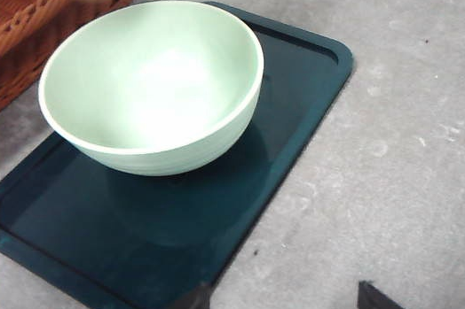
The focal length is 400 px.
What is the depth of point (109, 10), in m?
0.347
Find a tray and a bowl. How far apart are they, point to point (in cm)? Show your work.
Tray: pixel (283, 131), depth ≈ 29.0 cm
Bowl: pixel (152, 85), depth ≈ 29.3 cm
Gap across the image ≈ 10.1 cm
Depth gap = 29.3 − 29.0 = 0.3 cm
Distance = √(gap across the image² + depth gap²) = √(10.1² + 0.3²) = 10.1 cm
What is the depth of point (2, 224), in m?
0.253
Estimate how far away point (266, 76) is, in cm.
32.0
